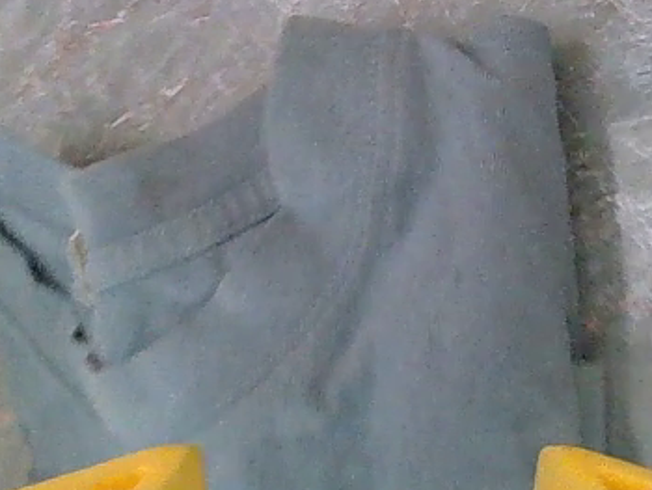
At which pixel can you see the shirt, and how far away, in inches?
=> (399, 306), 6.4 inches
